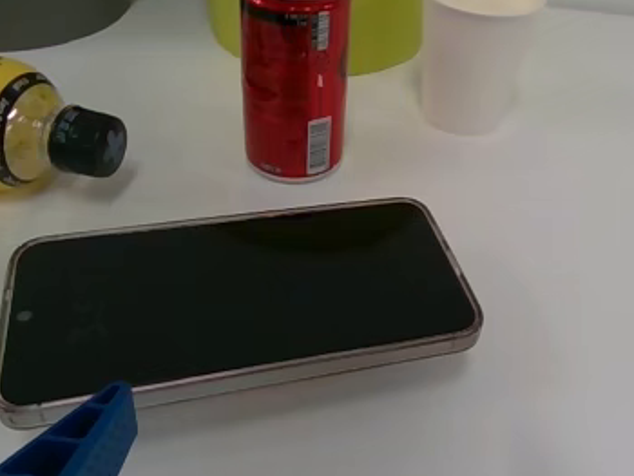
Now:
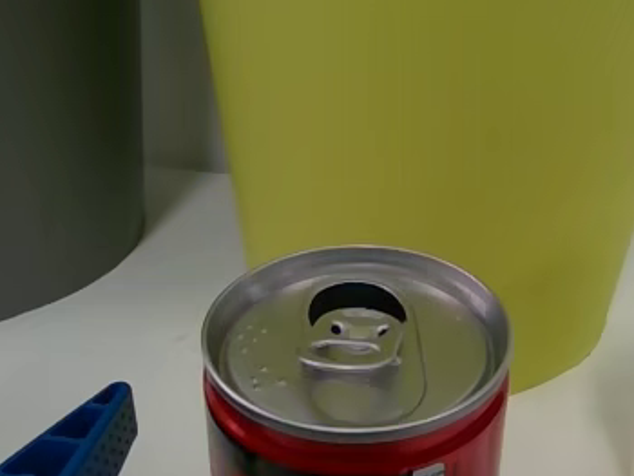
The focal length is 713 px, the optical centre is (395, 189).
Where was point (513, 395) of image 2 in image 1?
[366, 75]
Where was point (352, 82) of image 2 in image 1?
out of view
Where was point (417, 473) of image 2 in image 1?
[320, 13]
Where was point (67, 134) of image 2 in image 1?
out of view
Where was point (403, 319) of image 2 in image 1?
out of view
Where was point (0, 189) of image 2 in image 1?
out of view
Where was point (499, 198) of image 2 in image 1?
out of view
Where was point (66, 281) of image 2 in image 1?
[93, 24]
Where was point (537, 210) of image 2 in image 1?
out of view
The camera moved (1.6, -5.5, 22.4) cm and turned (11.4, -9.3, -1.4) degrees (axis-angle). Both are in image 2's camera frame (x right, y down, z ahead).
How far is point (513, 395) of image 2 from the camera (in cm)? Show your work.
In image 1: (366, 75)
Lens distortion: small
With the camera's turn undone = (366, 75) rotated by (-11.4, 9.3, 1.4) degrees = (483, 219)
Disparity in y = 219 - 395 = -176 px
Pixels from centre = 219 - 189 = 30 px
Depth = (focal length · move down - pixels from centre · move ahead) / disparity = (713 · (-5.5) - 30 · 22.4) / (-176) = (-3921.5 - 672) / (-176) = -4593.5 / (-176) = 26.1 cm
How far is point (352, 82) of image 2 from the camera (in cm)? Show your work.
In image 1: out of view, so can't triangulate
Estimated depth ≈ 20.2 cm
